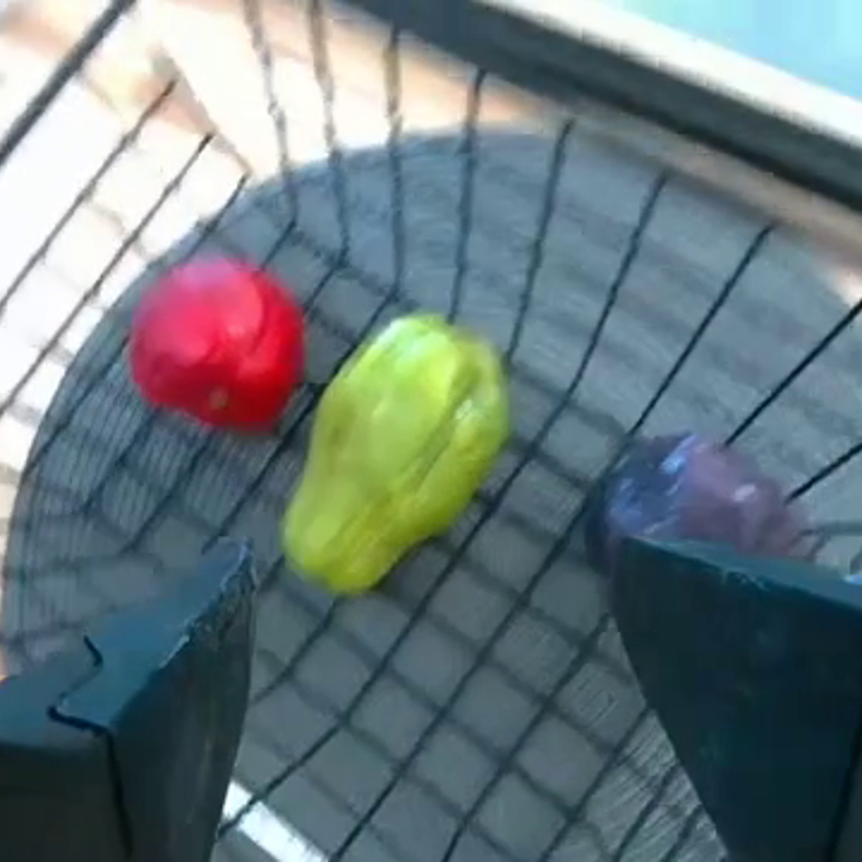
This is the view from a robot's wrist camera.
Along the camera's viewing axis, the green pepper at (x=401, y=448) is 25.8 cm out.
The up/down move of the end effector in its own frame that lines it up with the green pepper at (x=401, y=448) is 4.0 cm down.
